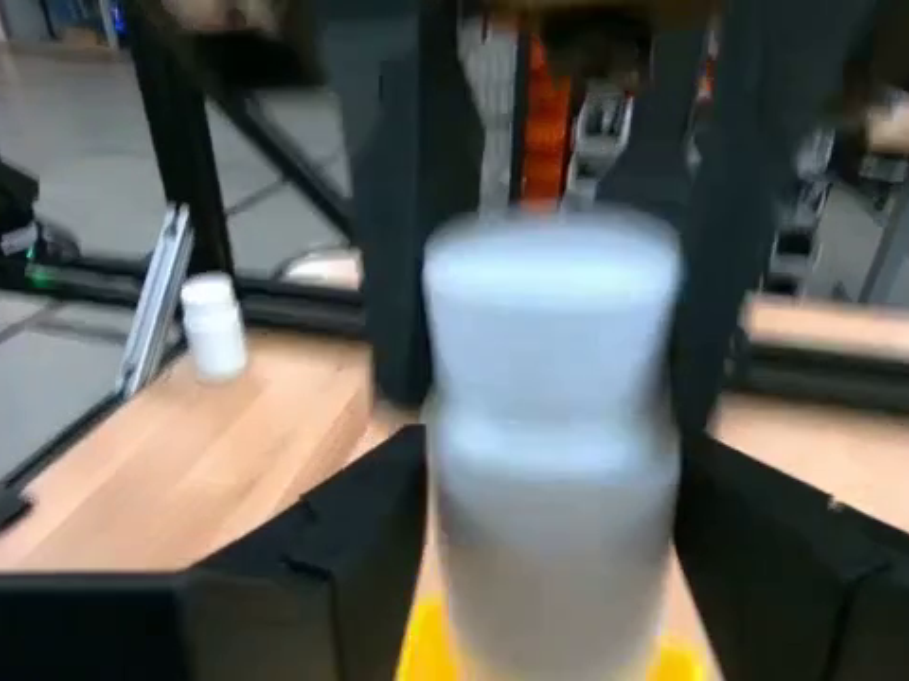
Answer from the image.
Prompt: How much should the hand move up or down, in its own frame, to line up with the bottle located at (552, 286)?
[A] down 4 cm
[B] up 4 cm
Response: [B] up 4 cm

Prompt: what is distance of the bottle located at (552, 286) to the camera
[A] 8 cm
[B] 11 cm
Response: [A] 8 cm

